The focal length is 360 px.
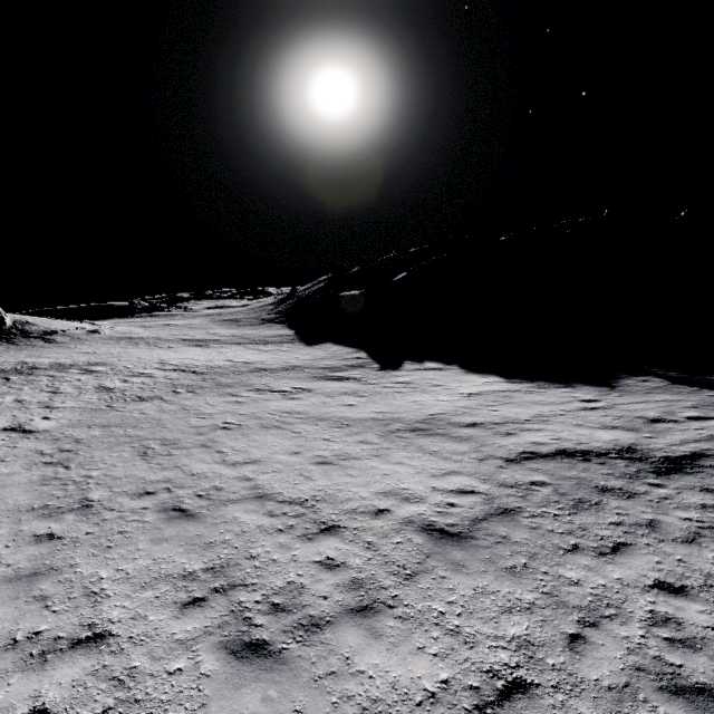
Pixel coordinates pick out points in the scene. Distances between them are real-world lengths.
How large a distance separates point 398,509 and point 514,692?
13.5 ft

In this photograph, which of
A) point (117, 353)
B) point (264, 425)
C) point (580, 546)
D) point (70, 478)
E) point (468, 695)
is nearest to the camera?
point (468, 695)

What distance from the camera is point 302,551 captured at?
23.1 ft

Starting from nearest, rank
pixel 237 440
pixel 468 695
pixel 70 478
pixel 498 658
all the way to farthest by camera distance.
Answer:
pixel 468 695 → pixel 498 658 → pixel 70 478 → pixel 237 440

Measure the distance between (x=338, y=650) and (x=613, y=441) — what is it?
1075cm

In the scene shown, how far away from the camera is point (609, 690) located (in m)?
4.55

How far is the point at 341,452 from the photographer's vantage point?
11625 mm

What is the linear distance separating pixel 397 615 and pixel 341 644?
39.0 inches

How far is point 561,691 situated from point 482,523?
11.1 feet

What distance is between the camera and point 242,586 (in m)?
6.17

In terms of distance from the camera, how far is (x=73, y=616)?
5539 mm

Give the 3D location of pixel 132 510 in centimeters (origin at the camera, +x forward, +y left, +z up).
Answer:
(827, 521, -355)

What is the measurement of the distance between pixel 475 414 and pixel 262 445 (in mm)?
8455

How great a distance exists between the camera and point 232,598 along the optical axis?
19.4 feet

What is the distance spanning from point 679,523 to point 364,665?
734 cm

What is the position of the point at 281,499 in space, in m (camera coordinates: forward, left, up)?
(8.85, 1.87, -3.53)

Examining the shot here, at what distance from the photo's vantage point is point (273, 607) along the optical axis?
5.75 m

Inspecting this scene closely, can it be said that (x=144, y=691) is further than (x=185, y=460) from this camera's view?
No

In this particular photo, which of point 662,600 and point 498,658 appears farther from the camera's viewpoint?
point 662,600

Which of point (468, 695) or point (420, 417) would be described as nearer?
point (468, 695)

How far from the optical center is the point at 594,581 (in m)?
6.27

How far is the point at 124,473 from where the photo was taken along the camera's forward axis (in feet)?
32.8

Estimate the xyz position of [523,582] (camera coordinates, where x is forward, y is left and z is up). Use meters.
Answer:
(6.28, -2.93, -3.97)
